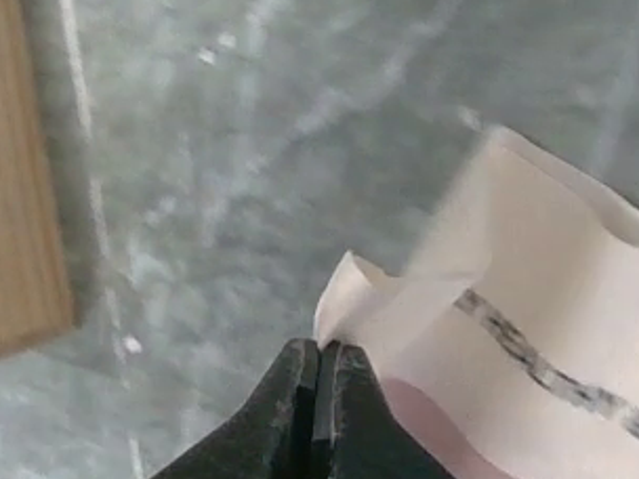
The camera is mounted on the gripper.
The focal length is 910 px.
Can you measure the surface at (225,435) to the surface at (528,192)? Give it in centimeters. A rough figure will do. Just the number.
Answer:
13
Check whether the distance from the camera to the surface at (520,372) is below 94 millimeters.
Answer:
No.
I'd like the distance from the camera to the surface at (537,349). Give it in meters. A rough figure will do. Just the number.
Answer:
0.22
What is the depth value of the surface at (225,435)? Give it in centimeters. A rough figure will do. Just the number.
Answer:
10
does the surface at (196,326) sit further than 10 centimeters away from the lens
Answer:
Yes.
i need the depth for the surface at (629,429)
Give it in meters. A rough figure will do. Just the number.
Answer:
0.21
